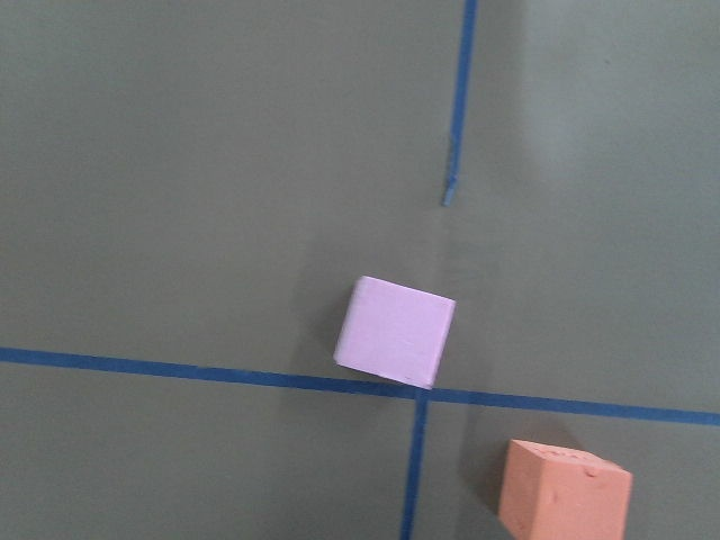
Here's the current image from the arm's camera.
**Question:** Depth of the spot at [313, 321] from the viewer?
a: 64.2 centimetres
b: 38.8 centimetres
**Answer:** b

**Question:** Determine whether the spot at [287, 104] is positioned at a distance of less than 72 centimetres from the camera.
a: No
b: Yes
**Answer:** b

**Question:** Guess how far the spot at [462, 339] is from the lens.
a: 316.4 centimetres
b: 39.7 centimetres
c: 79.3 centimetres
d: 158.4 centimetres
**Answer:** b

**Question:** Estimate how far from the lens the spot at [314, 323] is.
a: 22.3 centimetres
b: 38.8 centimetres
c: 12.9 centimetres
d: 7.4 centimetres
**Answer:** b

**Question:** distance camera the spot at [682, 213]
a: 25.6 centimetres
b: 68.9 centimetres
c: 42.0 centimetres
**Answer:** c

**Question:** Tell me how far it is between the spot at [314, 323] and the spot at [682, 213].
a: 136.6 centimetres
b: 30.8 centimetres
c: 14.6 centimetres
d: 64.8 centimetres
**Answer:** b

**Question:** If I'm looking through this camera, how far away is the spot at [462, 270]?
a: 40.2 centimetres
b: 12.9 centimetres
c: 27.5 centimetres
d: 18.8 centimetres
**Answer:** a

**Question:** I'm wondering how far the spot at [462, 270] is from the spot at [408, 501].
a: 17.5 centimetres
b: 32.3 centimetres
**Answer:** a

